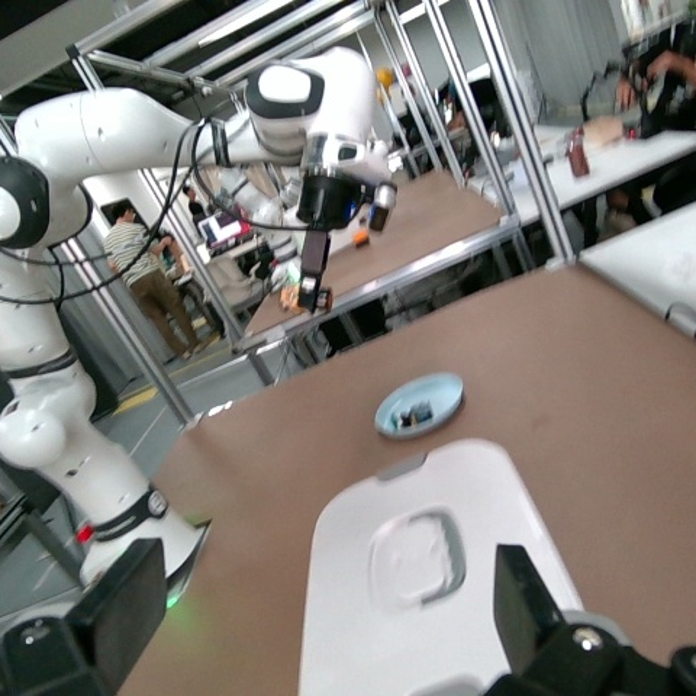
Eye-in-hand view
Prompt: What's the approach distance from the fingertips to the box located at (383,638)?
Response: 0.26 m

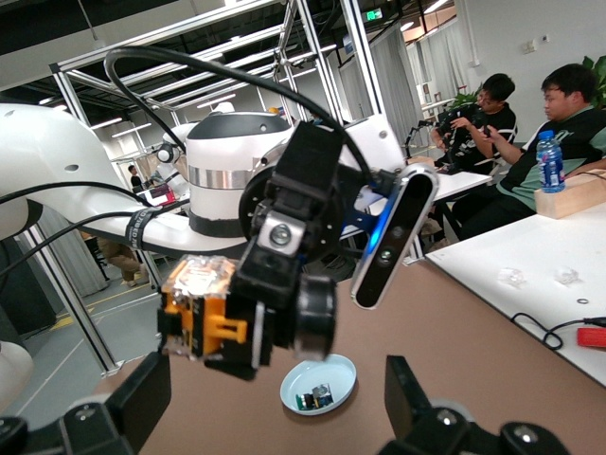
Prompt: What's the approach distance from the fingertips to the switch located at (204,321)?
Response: 0.03 m

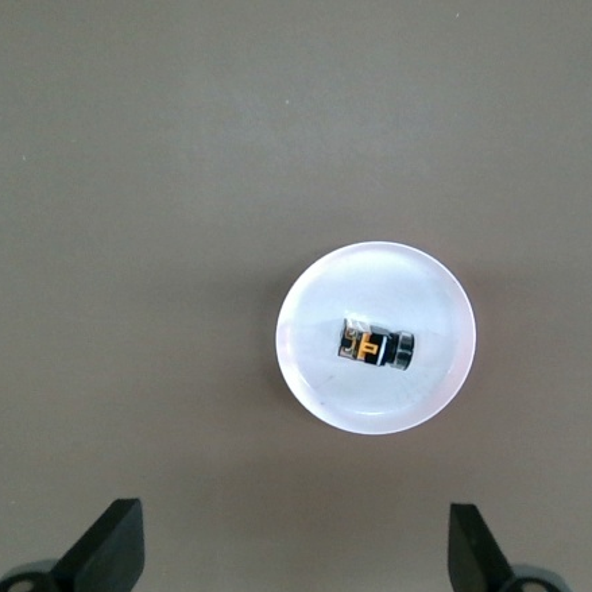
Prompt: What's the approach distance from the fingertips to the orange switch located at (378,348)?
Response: 0.31 m

